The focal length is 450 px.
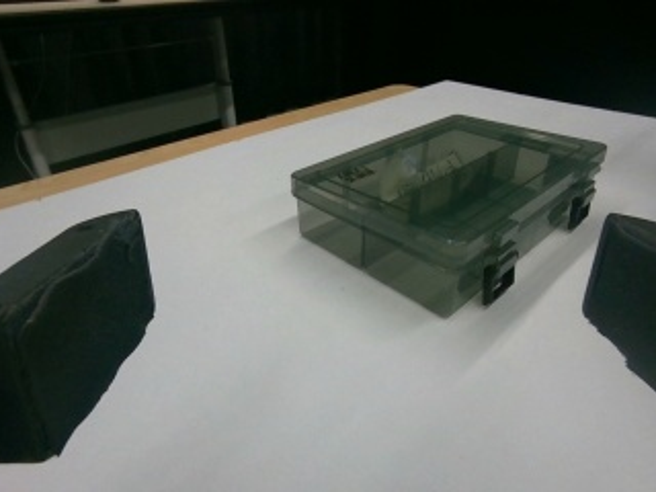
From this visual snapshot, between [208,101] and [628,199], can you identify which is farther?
[208,101]

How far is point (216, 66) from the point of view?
1802mm

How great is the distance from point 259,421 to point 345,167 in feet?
0.637

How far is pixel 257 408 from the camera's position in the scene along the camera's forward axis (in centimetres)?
19.6

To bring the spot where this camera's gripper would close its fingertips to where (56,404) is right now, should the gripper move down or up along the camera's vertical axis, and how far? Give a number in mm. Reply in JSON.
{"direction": "down", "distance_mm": 27}

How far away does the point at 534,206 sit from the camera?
0.260 m

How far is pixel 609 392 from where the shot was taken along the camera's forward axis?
0.652 ft

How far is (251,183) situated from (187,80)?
171.2 centimetres

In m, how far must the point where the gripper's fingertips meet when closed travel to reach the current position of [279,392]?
0.123

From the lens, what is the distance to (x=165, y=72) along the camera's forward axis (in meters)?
1.836

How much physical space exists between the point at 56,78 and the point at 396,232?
1.767 meters

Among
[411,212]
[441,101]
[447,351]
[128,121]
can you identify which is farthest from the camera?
[128,121]

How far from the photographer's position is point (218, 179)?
0.407m

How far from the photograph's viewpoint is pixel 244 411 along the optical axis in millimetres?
196

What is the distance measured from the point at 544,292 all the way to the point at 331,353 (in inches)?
5.32

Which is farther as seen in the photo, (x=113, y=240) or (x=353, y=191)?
(x=353, y=191)

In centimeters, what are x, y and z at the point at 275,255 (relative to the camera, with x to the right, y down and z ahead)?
(-3.5, 0.6, 30.0)

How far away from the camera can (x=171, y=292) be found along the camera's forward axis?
268mm

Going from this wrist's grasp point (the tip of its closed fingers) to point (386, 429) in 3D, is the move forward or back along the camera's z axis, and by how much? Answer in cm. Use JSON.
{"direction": "forward", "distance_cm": 7.9}

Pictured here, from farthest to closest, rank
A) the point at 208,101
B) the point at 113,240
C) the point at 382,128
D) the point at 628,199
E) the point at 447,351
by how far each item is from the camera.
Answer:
the point at 208,101, the point at 382,128, the point at 628,199, the point at 447,351, the point at 113,240

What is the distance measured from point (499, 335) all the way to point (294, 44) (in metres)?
2.180

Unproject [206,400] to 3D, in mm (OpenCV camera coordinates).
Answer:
(-55, 70, 200)

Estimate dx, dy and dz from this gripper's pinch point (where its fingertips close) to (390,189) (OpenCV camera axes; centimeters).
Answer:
(4.6, -4.3, 26.6)

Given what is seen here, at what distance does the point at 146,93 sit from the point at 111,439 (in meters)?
1.883

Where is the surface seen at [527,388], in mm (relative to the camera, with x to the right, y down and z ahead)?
(92, 66, 202)

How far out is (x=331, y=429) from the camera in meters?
0.187

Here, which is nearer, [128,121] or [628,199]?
[628,199]
